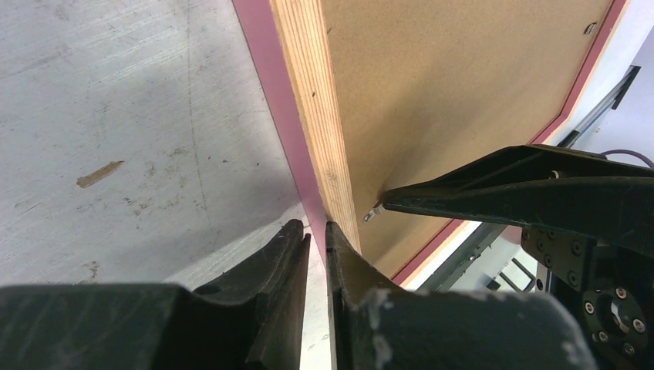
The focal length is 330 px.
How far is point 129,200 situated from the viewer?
0.333 ft

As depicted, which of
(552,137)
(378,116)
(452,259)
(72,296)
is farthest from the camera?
(452,259)

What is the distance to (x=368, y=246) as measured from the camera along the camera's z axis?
21.2cm

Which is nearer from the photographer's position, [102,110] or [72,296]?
[72,296]

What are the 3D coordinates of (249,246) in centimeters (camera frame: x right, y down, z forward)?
(-3.4, 2.6, 15.2)

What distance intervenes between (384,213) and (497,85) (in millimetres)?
114

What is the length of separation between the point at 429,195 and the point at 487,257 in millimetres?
522

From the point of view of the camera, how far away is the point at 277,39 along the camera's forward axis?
94 mm

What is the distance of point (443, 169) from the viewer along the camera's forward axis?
228 millimetres

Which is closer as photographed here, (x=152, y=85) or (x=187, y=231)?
(x=152, y=85)

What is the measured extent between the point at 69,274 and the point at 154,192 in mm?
35

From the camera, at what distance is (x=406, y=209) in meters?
0.17

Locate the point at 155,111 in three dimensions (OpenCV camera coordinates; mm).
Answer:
(-47, -22, 93)

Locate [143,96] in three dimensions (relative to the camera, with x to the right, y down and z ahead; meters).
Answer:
(-0.049, -0.025, 0.088)

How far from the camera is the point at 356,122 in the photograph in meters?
0.14

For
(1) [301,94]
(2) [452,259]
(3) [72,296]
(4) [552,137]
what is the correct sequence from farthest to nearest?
(2) [452,259]
(4) [552,137]
(1) [301,94]
(3) [72,296]

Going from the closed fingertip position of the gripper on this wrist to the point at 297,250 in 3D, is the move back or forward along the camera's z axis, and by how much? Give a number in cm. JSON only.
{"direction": "back", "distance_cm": 3.2}

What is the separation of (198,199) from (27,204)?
47 mm

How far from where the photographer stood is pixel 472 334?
0.100ft

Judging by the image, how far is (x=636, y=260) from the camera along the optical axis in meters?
0.13

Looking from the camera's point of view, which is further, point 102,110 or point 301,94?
point 301,94

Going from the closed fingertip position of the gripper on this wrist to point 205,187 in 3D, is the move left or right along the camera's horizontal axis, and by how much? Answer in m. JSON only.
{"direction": "left", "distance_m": 0.037}

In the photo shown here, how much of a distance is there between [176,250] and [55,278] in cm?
3.6

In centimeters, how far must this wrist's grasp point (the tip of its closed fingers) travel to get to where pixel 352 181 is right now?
3.1

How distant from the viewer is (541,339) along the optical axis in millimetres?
30

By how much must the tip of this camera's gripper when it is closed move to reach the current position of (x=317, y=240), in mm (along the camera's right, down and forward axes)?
(1, 10, 28)
